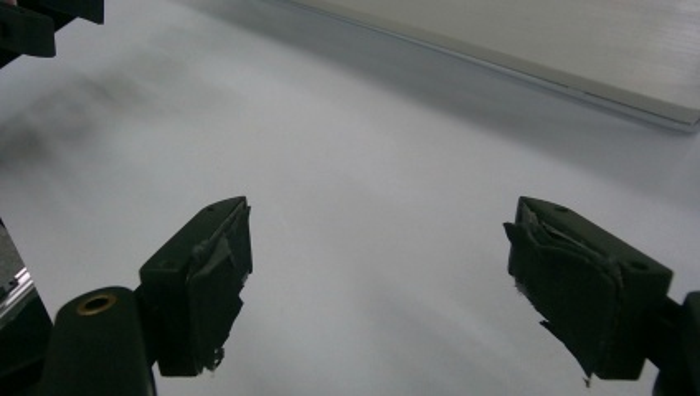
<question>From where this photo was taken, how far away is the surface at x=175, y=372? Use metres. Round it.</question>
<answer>0.07 metres</answer>
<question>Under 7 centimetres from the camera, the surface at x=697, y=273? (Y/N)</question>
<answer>N</answer>
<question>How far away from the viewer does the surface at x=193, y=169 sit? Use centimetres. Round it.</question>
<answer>26 centimetres</answer>
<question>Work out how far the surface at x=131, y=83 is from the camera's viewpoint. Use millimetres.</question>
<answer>328 millimetres</answer>
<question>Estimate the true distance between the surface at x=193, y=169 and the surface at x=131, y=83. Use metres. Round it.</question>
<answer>0.14 metres</answer>
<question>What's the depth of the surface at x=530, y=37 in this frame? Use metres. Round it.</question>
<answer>0.22 metres</answer>
